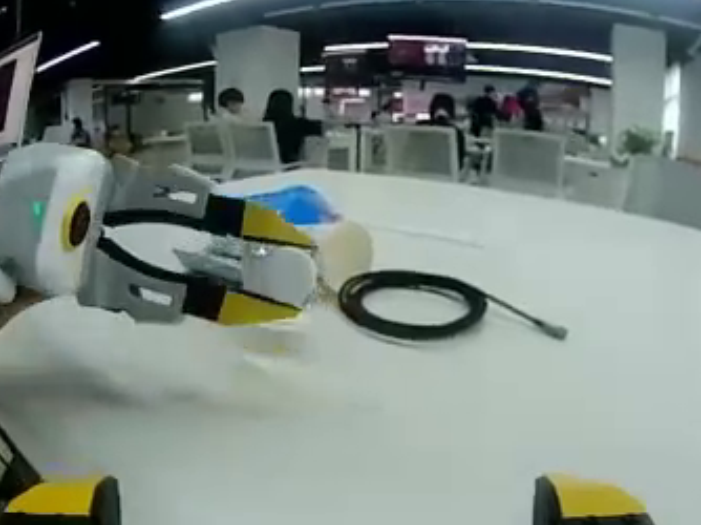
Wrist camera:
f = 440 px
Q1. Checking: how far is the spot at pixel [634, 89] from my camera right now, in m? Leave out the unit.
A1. 4.763

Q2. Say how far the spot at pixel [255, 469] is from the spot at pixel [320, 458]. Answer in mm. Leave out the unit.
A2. 35

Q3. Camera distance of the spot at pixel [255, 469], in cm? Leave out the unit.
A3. 20.9

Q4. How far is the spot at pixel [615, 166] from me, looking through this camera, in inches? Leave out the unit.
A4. 113.7

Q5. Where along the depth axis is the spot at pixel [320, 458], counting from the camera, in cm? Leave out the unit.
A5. 22.0

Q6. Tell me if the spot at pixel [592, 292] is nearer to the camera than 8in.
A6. no

